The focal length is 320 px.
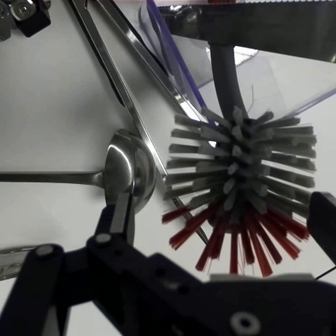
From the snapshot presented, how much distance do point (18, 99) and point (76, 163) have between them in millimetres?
86

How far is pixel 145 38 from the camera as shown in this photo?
1.000 ft

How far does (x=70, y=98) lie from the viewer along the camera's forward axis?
1.042ft

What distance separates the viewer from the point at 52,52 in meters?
0.30

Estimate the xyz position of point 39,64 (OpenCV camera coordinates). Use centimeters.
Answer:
(-12.3, -9.9, 30.3)

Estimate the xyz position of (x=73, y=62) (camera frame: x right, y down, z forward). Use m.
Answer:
(-0.091, -0.102, 0.306)

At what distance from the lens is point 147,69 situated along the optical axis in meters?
0.32

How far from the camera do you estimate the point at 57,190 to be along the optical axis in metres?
0.35

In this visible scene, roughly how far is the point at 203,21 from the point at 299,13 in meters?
0.07

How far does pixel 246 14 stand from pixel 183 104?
12.9 centimetres

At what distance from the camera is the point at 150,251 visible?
39.4 centimetres

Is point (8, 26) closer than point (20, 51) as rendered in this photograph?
Yes

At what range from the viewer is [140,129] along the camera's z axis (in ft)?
1.10

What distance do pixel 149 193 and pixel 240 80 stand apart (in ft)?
0.49

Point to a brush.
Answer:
(236, 173)

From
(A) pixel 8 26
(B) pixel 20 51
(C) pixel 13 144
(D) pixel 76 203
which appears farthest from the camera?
(D) pixel 76 203

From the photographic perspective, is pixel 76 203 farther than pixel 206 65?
Yes

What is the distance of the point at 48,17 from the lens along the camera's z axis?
0.27 m
